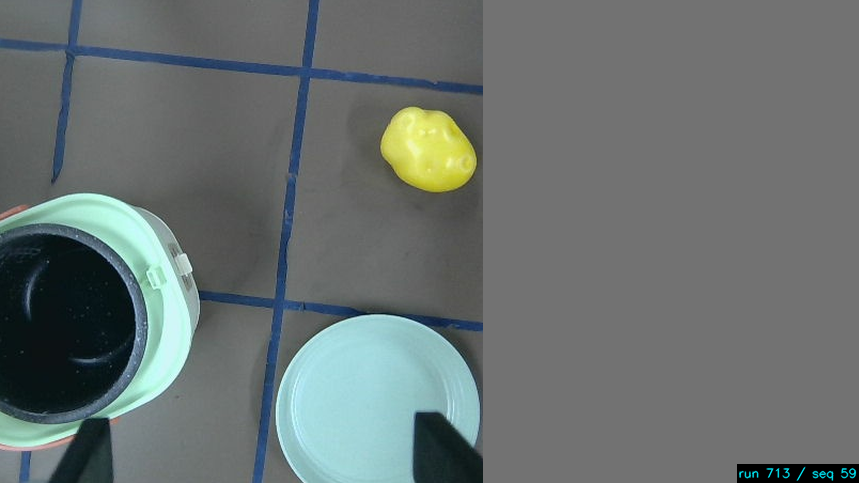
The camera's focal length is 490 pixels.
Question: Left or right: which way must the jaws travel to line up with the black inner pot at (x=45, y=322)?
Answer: left

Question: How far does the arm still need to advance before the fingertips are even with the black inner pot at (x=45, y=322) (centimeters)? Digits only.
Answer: 29.4

